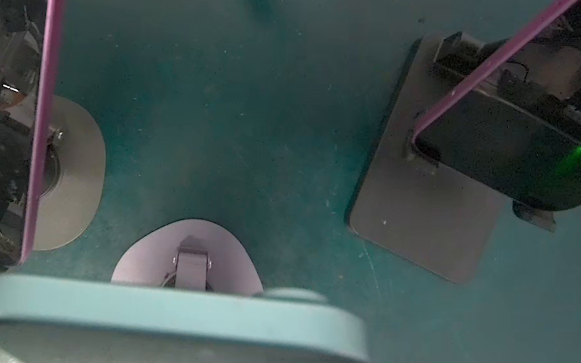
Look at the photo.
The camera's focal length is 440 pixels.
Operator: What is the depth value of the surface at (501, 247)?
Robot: 27.5 centimetres.
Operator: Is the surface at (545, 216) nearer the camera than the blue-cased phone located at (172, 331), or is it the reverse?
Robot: Closer: the blue-cased phone located at (172, 331)
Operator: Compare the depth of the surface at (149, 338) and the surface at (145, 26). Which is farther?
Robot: It would be the surface at (145, 26).
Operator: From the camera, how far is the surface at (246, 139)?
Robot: Its depth is about 24.7 centimetres.
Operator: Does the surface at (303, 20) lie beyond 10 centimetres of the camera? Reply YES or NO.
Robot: YES.
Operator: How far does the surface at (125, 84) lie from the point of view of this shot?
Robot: I'd say 23.3 centimetres.
